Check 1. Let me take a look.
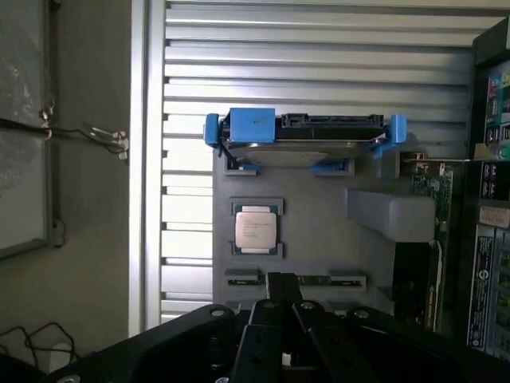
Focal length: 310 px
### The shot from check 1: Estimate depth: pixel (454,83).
33.3 cm

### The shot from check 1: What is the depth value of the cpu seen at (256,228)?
32.5 cm

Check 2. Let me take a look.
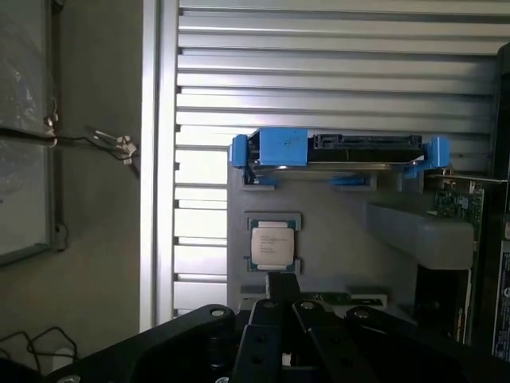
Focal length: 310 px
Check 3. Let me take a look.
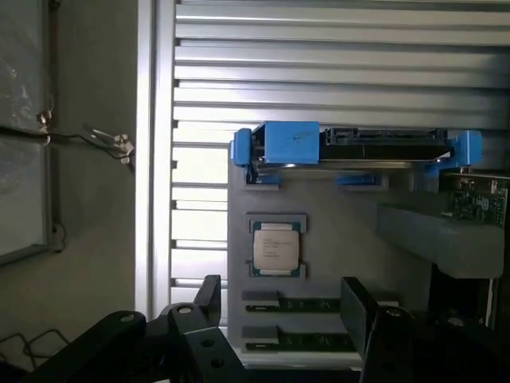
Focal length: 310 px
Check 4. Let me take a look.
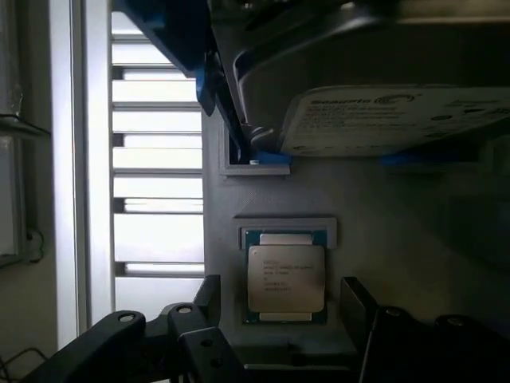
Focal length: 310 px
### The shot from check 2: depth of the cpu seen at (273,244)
31.3 cm

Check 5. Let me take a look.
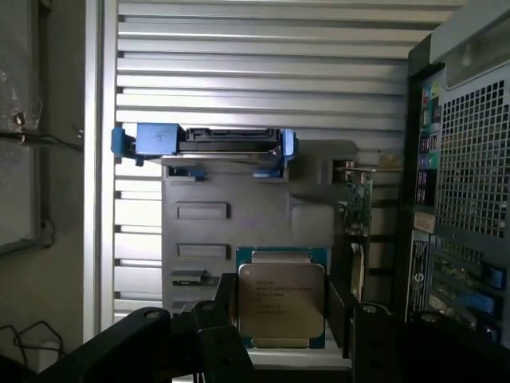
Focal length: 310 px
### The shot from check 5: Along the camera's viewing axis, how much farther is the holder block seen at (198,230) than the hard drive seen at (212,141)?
14.9 cm

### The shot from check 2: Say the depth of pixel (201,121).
33.1 cm

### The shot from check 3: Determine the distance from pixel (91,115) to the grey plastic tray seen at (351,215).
108.7 cm

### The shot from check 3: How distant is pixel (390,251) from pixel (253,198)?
14.3 cm

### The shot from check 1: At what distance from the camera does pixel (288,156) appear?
24.0 cm

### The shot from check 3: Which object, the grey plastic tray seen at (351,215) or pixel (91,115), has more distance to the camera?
pixel (91,115)

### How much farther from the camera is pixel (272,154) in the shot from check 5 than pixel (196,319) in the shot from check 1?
10.6 cm

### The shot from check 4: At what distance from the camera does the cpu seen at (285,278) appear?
17.1 cm

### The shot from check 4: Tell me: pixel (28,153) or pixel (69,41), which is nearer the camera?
pixel (69,41)

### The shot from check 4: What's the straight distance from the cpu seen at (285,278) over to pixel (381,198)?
7.2 cm

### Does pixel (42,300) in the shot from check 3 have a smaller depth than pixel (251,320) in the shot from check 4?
no

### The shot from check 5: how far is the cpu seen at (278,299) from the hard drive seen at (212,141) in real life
11.0 cm

